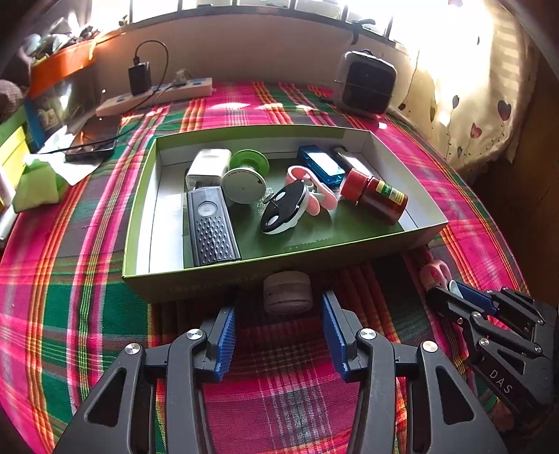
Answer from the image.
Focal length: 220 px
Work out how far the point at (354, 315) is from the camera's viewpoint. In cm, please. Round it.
9
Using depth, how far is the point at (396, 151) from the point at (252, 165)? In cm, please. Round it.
26
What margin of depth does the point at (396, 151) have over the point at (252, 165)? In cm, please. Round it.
12
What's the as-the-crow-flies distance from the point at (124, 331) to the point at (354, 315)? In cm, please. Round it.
14
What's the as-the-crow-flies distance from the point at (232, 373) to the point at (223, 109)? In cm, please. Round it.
35
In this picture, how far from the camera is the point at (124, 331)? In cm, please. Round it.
10
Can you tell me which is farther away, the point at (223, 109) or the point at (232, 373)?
point at (223, 109)
